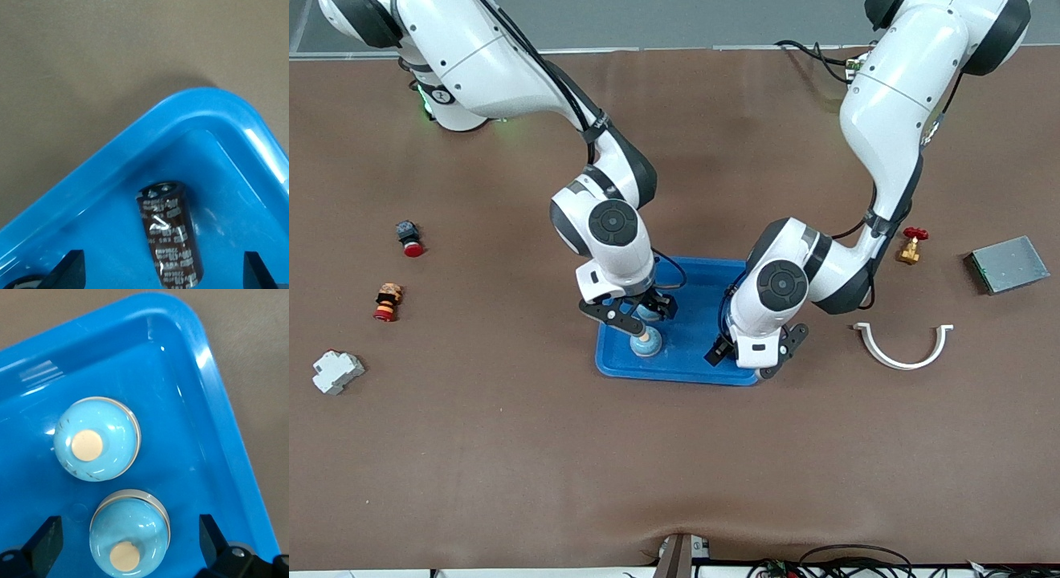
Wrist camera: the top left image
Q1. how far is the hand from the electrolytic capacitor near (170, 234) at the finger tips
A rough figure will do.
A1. Approximately 3 cm

